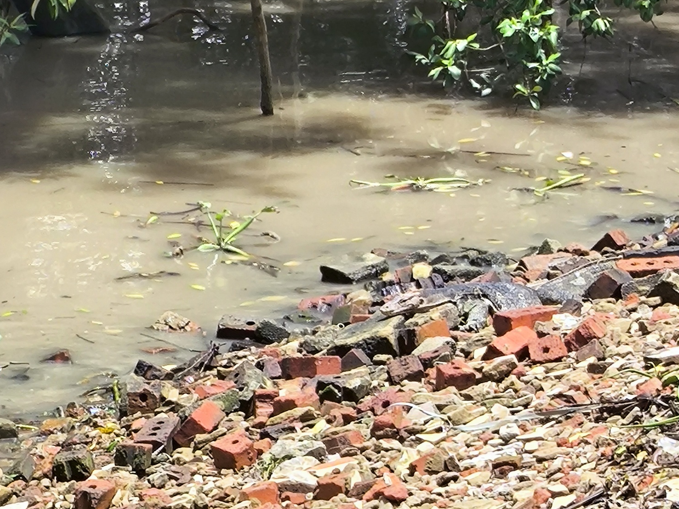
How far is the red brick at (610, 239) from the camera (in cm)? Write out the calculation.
Edges: (591, 247), (629, 240)
Real size ≈ 23.3 cm
Size in the image = √((629 − 591)² + (247 − 240)²) = 39 px
Focal length ≈ 1290 px
Distance from the camera = focal length × real size ÷ size in the image = 1290 × 23.3 ÷ 39 = 770.7 cm
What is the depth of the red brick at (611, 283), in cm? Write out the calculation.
Edges: (615, 267), (593, 300)
Real size ≈ 20.9 cm
Size in the image = √((615 − 593)² + (300 − 267)²) = 40 px
Distance from the camera = focal length × real size ÷ size in the image = 1290 × 20.9 ÷ 40 = 674.0 cm
